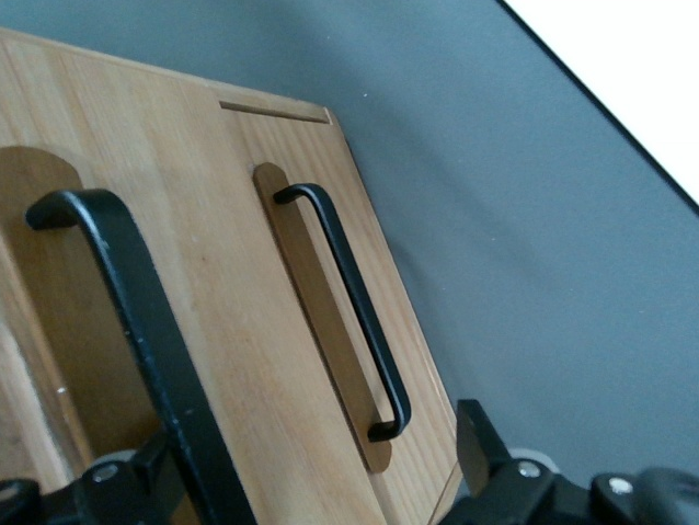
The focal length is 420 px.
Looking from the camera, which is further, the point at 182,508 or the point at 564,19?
the point at 564,19

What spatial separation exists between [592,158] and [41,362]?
32.8 centimetres

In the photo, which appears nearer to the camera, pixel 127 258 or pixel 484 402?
pixel 127 258

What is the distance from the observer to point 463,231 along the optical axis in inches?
13.62

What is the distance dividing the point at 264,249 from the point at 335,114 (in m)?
0.190

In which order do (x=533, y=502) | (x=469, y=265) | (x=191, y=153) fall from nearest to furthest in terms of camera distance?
(x=533, y=502) → (x=191, y=153) → (x=469, y=265)

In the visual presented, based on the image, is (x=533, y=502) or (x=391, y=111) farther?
(x=391, y=111)

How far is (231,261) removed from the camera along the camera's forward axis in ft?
0.700

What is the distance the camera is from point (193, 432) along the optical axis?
0.114 meters

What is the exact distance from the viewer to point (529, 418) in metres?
0.354

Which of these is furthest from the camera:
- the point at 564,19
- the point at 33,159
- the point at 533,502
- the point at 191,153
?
the point at 564,19

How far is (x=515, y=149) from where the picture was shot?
0.315m

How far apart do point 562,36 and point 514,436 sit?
0.316 metres

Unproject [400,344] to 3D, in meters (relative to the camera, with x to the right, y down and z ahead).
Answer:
(0.040, 0.065, 0.334)

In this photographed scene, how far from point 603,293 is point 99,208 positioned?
0.323 m

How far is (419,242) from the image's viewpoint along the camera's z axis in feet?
1.202

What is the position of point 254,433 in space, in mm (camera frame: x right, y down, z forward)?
(-43, 77, 190)

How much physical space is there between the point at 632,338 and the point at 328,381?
228 mm

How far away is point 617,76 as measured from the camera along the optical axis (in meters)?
0.274

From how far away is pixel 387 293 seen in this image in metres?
0.347

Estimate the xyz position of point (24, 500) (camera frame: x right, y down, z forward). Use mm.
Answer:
(-71, 52, 92)

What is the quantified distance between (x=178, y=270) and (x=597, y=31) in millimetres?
299

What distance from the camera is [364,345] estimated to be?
287mm
